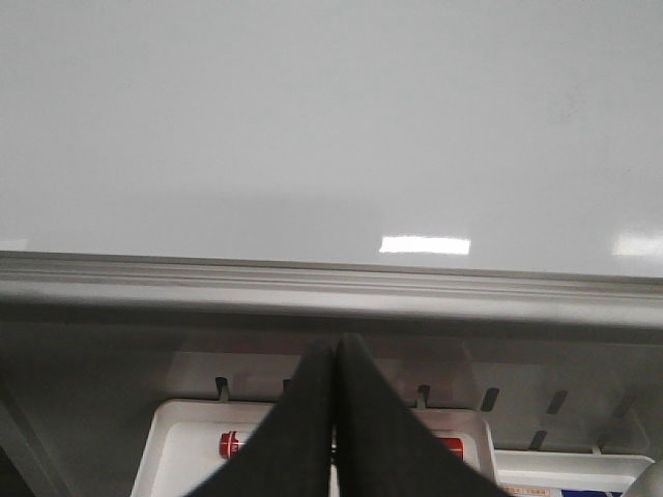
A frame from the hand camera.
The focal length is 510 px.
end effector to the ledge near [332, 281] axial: 8.3 cm
